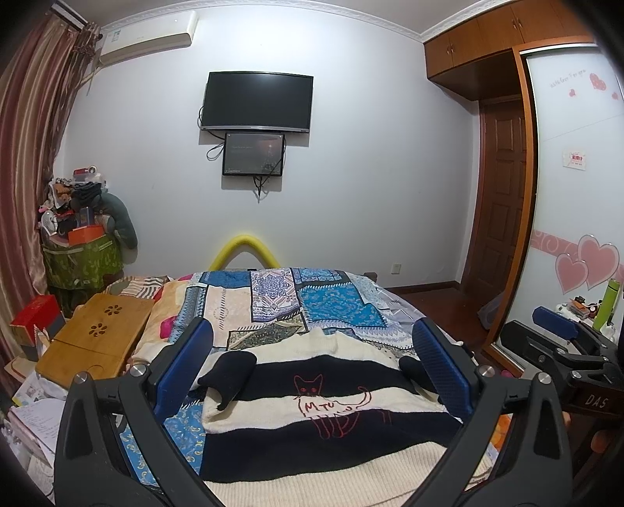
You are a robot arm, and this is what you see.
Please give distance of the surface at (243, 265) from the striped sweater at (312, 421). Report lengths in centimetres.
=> 153
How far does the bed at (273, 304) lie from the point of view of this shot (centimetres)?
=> 82
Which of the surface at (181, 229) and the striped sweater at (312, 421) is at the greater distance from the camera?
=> surface at (181, 229)
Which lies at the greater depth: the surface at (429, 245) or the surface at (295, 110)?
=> surface at (429, 245)
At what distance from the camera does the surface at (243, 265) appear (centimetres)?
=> 172
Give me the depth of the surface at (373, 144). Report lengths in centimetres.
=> 170
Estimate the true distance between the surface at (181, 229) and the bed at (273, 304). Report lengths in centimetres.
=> 113
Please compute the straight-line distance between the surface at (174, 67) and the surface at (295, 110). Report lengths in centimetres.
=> 103
